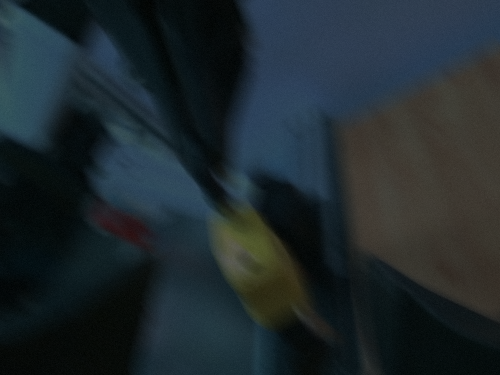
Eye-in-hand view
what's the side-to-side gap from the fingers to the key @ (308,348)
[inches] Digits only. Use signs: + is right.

+0.9

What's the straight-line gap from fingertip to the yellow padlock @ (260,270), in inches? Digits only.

0.4

